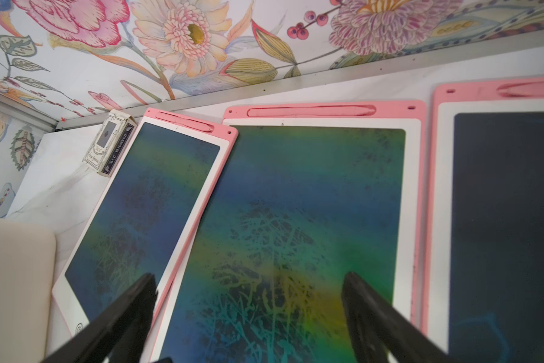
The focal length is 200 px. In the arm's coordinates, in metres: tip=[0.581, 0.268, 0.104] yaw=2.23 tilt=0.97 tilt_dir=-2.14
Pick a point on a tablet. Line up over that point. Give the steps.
Tablet: pixel (313, 208)
Where the gripper would land: (290, 284)
Offset right in the image ≈ 0.023 m
Offset up in the image ≈ 0.053 m
Image right, in the arm's axes = (cos(yaw), sin(yaw)) = (cos(2.23), sin(2.23)) = (-0.612, 0.790)
Image up, in the arm's axes = (-sin(yaw), cos(yaw)) = (-0.790, -0.612)
Move = offset right × image right + offset up × image up = 0.023 × (-0.612, 0.790) + 0.053 × (-0.790, -0.612) = (-0.056, -0.014) m
Target = tip + move = (0.581, 0.268) + (-0.056, -0.014) = (0.525, 0.254) m
Distance to move = √((-0.056)² + (-0.014)²) = 0.058 m
Lined up to begin with (within 0.02 m)? 0.058 ≥ 0.02, so no
